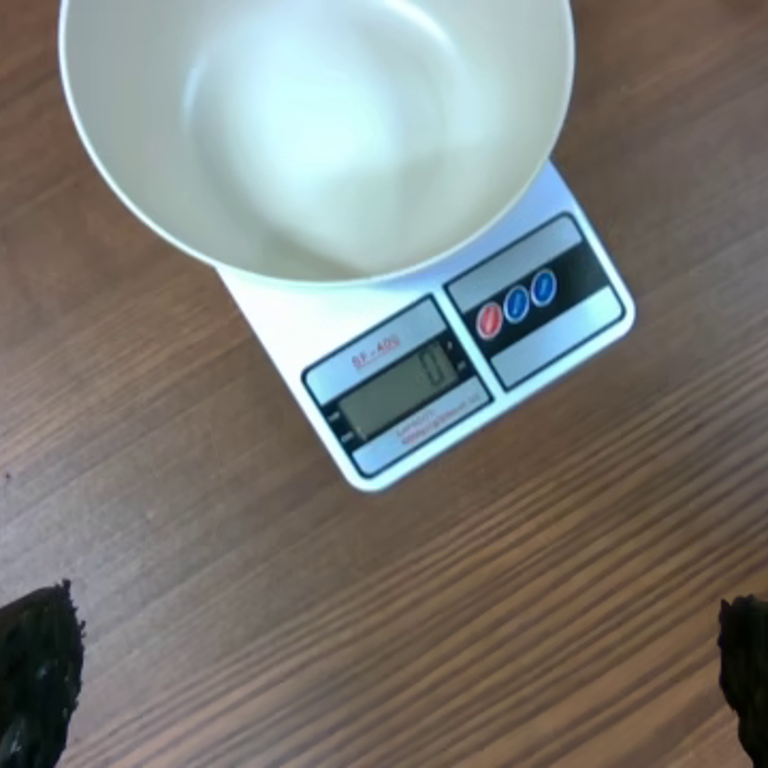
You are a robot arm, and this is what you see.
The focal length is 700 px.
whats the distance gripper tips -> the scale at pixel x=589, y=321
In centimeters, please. Looks like 24.0 cm.
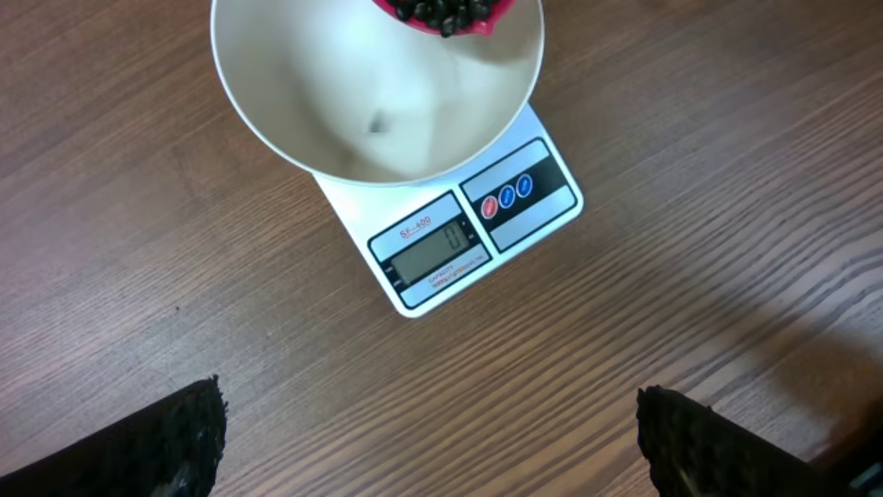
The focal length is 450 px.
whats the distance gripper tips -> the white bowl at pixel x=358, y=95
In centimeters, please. Looks like 24.8 cm.
